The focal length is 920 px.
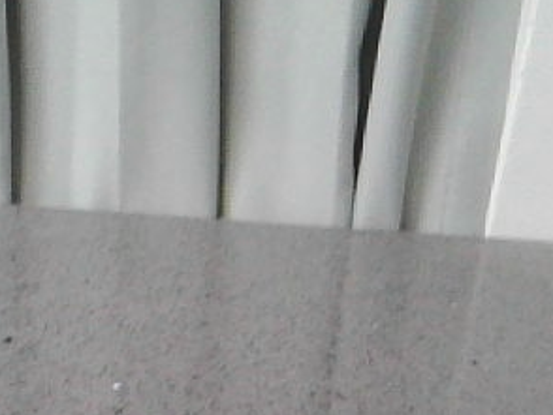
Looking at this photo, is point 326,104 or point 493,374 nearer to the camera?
point 493,374

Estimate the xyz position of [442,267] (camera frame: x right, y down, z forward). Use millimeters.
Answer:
(111, 41, 633)

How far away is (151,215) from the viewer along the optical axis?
683 mm

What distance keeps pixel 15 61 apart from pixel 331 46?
22.8 centimetres

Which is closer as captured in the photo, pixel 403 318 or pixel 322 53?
pixel 403 318

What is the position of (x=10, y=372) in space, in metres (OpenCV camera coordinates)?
(-0.135, 0.084, 0.453)

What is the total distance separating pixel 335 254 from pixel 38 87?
0.248 meters

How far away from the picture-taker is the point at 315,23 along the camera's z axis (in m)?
0.639

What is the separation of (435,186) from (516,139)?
2.51 inches

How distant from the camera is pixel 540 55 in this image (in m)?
0.650

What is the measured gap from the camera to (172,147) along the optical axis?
667 millimetres

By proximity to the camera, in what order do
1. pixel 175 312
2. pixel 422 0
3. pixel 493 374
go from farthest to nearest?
1. pixel 422 0
2. pixel 175 312
3. pixel 493 374

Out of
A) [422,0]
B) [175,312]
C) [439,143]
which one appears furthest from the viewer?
[439,143]

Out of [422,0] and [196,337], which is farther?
[422,0]

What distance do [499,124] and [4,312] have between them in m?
0.370

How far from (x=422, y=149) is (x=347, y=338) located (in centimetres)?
21.0

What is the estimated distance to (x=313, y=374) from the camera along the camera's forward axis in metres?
0.481

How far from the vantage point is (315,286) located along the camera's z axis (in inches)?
23.15

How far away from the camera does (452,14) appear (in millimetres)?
648

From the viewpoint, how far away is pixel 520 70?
65.5cm

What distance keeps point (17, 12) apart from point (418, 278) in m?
0.337

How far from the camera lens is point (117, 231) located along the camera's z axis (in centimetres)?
64.5

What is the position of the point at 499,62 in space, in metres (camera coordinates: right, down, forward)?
(0.151, -0.099, 0.660)
